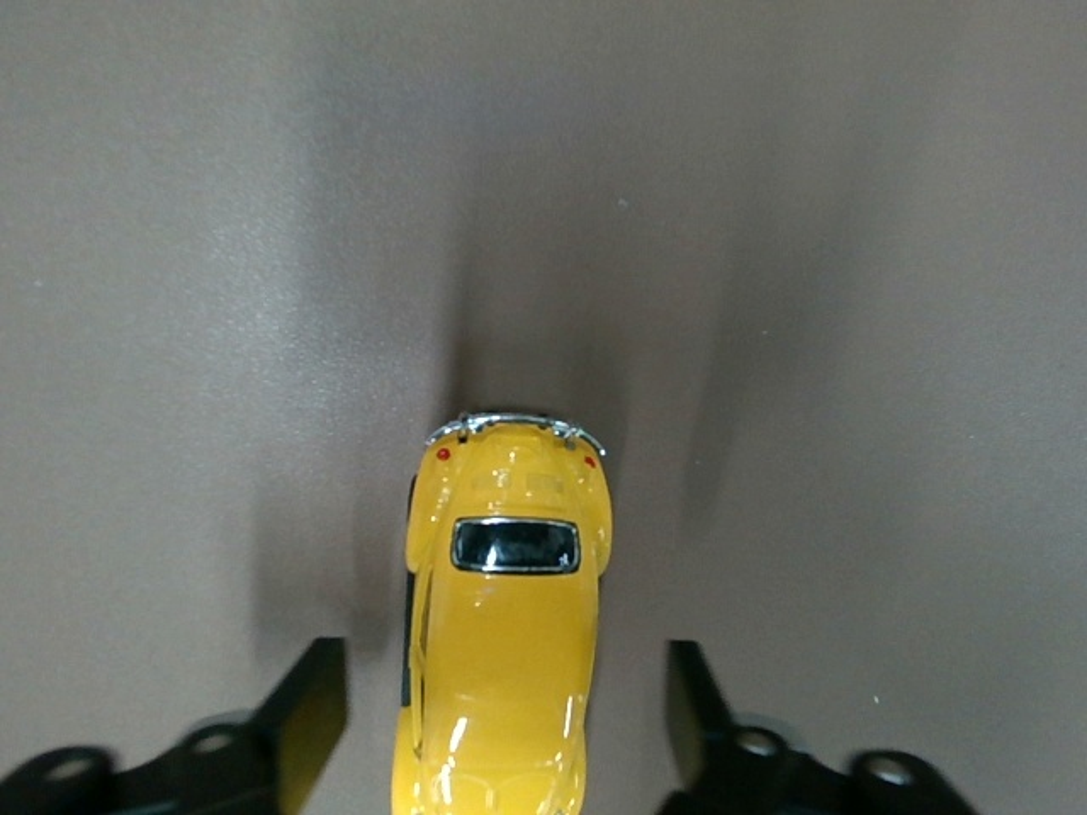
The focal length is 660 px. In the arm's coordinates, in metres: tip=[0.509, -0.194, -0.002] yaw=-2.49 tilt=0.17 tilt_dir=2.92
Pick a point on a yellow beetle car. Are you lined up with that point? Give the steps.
Yellow beetle car: pixel (505, 630)
Going straight down, the gripper lands at: (507, 663)
Gap right in the image ≈ -0.001 m
Gap up in the image ≈ 0.028 m
Image right, in the arm's axes = (cos(yaw), sin(yaw)) = (cos(-2.49), sin(-2.49)) = (-0.795, -0.606)
Image up, in the arm's axes = (-sin(yaw), cos(yaw)) = (0.606, -0.795)
Move = gap right · image right + gap up · image up = -0.001 · (-0.795, -0.606) + 0.028 · (0.606, -0.795) = (0.018, -0.022) m
New position = tip + move = (0.509, -0.194) + (0.018, -0.022) = (0.527, -0.216) m
Distance to move = √(0.018² + (-0.022)²) = 0.028 m
Lined up (within 0.02 m)? 0.028 ≥ 0.02, so no
